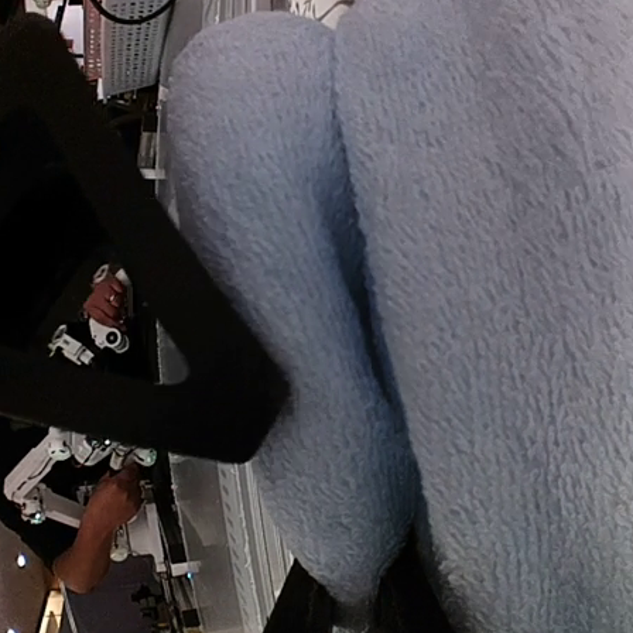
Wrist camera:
Query: The light blue towel at 500,205 is the target. How far do I shift sideways and vertically to align?
Result: Right 1.9 cm, up 7.3 cm
Query: Looking at this photo, what's the depth of the light blue towel at 500,205?
Result: 6.1 cm
